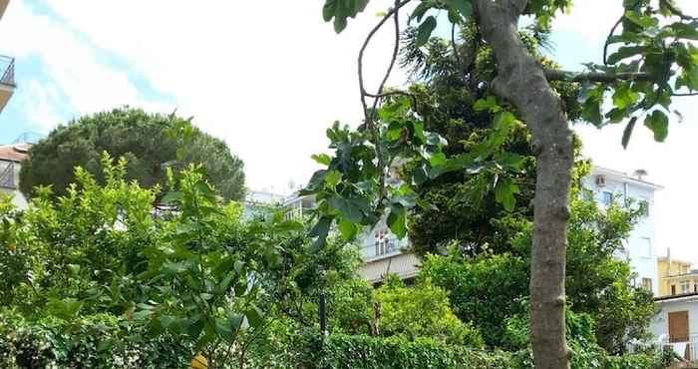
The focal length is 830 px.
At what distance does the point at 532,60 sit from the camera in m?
2.06

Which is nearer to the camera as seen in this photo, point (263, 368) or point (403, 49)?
point (263, 368)

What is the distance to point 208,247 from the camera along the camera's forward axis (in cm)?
305

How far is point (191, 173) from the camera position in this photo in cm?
326

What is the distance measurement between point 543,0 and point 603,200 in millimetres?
38317

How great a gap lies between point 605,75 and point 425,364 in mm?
6955

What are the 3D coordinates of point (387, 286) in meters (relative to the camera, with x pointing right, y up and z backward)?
(0.62, -1.66, -13.48)

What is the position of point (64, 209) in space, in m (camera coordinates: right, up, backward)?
(-3.28, -0.29, -9.58)

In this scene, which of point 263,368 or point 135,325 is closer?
point 135,325

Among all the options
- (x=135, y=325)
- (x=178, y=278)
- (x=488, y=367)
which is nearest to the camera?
(x=178, y=278)

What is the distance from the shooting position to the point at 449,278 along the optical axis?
1502 centimetres

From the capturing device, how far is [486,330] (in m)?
14.3

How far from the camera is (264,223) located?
10.6 ft

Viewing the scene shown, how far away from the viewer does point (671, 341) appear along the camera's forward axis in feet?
108

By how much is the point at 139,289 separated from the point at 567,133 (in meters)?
1.98

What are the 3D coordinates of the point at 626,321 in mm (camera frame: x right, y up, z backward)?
(5441, -2686, -16297)

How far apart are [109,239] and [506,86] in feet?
26.9

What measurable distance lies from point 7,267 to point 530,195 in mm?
11563

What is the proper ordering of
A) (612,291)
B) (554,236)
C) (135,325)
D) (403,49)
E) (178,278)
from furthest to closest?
(403,49), (612,291), (135,325), (178,278), (554,236)

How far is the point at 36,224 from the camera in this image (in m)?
9.38

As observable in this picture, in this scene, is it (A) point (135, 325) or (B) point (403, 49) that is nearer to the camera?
(A) point (135, 325)

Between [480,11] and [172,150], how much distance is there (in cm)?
2371

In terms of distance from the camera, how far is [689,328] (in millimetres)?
32688
